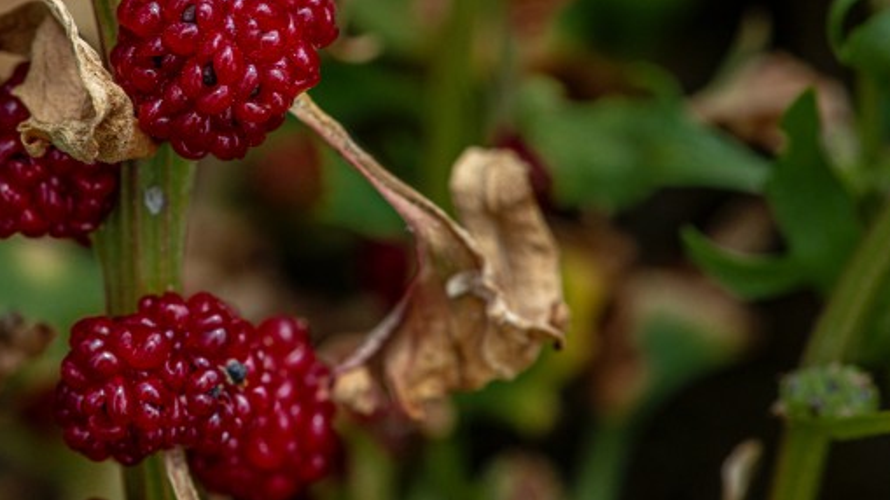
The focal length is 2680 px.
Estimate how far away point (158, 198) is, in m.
0.16
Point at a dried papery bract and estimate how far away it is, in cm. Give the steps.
Pixel: (457, 282)
Endpoints: (425, 415), (471, 149)
Size in the image = √((471 - 425)² + (415 - 149)²) = 270 px
Real size ≈ 1.7 cm
Depth = focal length · real size / size in the image = 2680 · 1.7 / 270 = 16.9 cm
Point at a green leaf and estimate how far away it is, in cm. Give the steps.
Pixel: (630, 147)
Endpoints: (521, 130), (764, 170)
Size in the image = √((764 - 521)² + (170 - 130)²) = 246 px
Real size ≈ 2.0 cm
Depth = focal length · real size / size in the image = 2680 · 2.0 / 246 = 21.8 cm
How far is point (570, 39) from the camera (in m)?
0.27
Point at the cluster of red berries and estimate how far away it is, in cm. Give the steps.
Pixel: (201, 394)
Endpoints: (65, 362), (331, 429)
Size in the image = √((331 - 65)² + (429 - 362)²) = 274 px
Real size ≈ 1.7 cm
Depth = focal length · real size / size in the image = 2680 · 1.7 / 274 = 16.6 cm
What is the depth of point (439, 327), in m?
0.17
